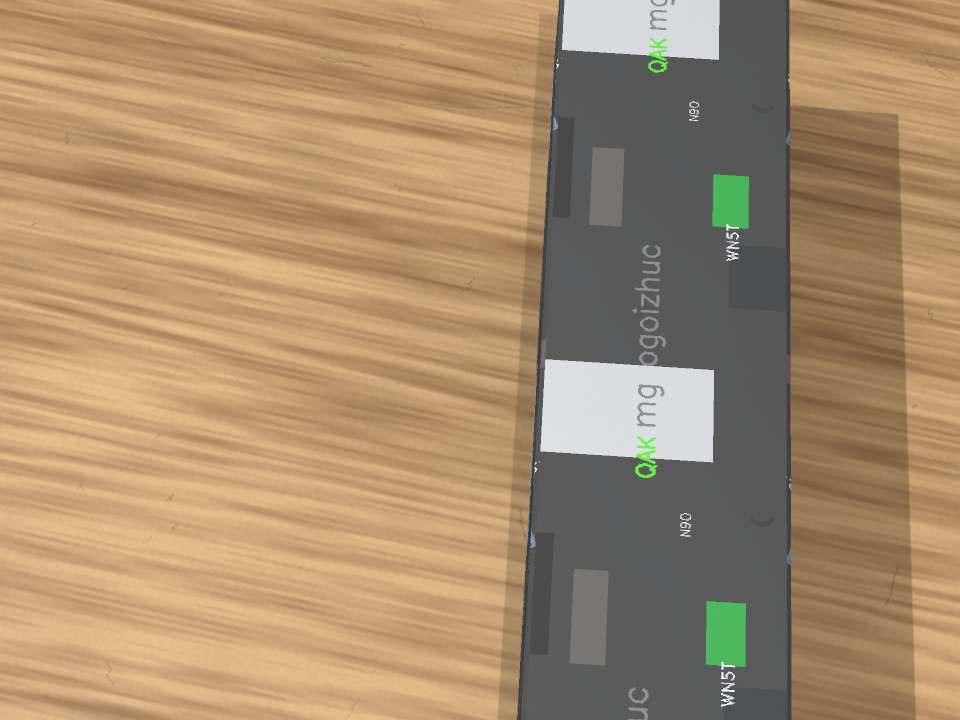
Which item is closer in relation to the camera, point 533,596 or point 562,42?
point 533,596

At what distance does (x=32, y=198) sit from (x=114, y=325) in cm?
3.4

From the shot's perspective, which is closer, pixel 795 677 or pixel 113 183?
pixel 795 677

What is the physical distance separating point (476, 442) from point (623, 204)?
53mm

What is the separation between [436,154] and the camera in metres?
0.538

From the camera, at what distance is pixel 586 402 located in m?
0.462

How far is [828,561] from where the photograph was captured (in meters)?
0.492

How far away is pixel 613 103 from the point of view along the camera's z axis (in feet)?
1.628

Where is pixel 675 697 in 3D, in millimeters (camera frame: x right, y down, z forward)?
(31, 53, 434)

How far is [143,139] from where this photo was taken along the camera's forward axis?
1.764 ft

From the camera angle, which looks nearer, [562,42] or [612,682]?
[612,682]

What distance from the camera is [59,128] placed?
538mm

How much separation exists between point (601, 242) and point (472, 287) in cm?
4.8

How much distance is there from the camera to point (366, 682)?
477mm

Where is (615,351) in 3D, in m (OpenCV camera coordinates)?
(0.023, -0.001, 0.468)

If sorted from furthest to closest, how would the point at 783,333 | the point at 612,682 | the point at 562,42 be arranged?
the point at 562,42
the point at 783,333
the point at 612,682

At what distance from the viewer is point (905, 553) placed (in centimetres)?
49.3

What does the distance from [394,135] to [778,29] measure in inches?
3.18

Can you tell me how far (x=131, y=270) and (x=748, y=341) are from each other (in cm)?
12.4

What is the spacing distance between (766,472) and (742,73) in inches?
3.30

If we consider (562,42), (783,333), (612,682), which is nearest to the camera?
(612,682)

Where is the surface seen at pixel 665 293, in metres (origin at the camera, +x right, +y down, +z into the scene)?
(0.032, -0.011, 0.475)

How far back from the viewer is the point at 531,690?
434 mm
